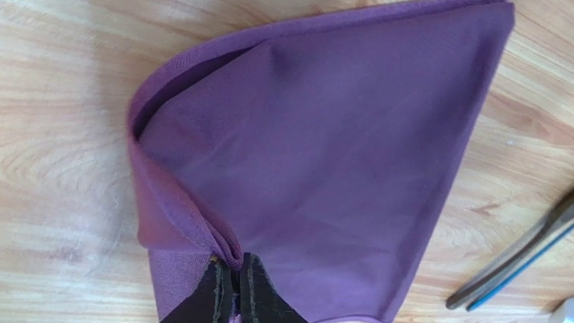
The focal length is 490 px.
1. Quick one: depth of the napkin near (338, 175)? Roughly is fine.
25cm
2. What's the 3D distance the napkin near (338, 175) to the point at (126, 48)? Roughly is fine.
13cm
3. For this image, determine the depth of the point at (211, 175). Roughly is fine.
22cm
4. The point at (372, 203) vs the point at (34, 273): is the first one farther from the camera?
yes
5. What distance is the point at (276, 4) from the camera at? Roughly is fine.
18cm
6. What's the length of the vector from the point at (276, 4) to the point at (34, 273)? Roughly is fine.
18cm
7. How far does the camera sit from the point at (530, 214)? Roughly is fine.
36cm
